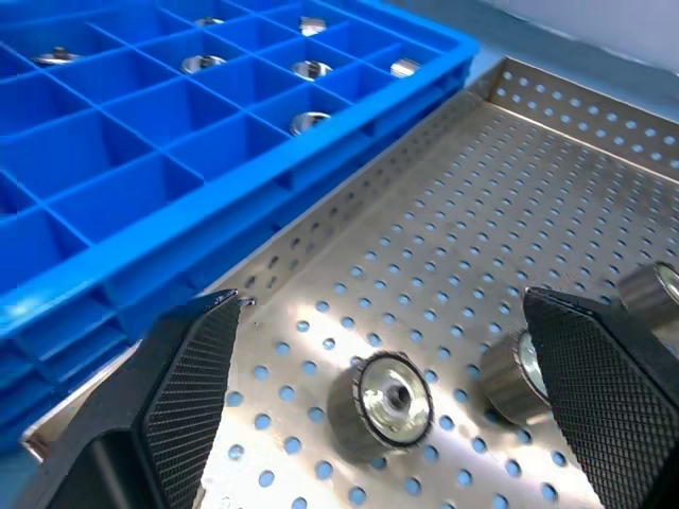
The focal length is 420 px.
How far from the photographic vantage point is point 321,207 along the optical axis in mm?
201

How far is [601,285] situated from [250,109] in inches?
9.22

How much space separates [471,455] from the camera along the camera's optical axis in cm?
17.3

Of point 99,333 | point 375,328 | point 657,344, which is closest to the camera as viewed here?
point 657,344

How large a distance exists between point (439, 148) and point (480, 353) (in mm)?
174

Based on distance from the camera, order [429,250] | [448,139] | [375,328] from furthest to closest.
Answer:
[448,139]
[429,250]
[375,328]

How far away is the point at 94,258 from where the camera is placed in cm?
13.1

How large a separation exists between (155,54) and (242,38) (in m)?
0.079

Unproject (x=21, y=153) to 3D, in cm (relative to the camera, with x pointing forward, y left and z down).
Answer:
(19.5, 14.7, -4.7)

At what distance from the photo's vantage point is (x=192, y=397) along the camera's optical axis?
72 millimetres

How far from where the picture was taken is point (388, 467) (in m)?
0.164

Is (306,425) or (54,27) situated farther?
(54,27)

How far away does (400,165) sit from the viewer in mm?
275

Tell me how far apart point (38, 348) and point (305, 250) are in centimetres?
11.8

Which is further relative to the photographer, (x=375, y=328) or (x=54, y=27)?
(x=54, y=27)

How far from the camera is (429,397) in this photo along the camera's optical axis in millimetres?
164

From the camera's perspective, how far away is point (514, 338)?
0.178 meters

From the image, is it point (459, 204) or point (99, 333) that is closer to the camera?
point (99, 333)

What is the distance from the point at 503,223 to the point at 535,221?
2.6 cm

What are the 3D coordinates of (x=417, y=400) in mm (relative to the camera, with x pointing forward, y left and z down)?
(160, -32, 56)

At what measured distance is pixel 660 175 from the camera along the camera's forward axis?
356 mm

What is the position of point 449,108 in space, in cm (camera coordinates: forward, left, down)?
(30.3, -8.3, -10.5)

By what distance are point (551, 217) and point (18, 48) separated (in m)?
0.372
